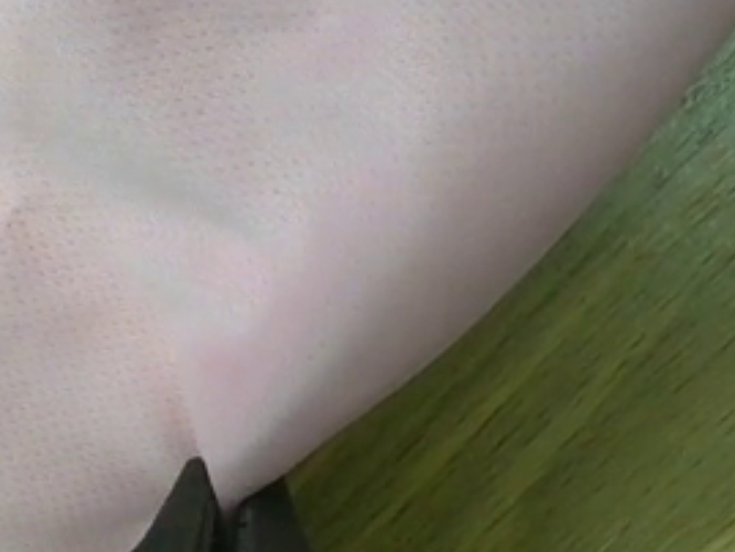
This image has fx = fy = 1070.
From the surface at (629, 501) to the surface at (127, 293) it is 75 mm.
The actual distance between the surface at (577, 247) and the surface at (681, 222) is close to 13 mm.
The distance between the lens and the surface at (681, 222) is 142 mm.
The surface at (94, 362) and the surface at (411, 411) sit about 44 mm from each other.
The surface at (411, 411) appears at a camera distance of 148 mm.
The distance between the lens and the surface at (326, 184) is 133 mm.
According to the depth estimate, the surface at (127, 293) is 141 mm from the camera.
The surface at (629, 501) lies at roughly 150 mm from the camera.
